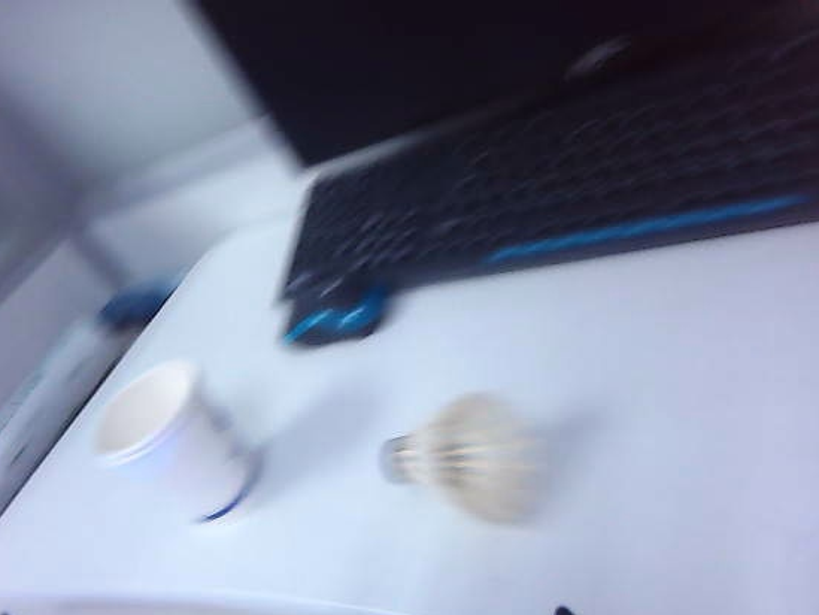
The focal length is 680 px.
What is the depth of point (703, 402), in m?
0.32
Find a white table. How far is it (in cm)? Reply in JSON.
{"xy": [673, 388], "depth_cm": 33.7}
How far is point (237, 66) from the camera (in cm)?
54.5
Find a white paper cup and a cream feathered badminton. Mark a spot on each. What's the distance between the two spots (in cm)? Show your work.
White paper cup: at (173, 441), depth ≈ 38.1 cm
Cream feathered badminton: at (472, 456), depth ≈ 35.5 cm
Offset in the image plane ≈ 16.3 cm
Depth offset = 38.1 − 35.5 = 2.6 cm
Straight-line distance = √(offset in the image plane² + depth offset²) = √(16.3² + 2.6²) = 16.5 cm
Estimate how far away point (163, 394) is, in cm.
41.3
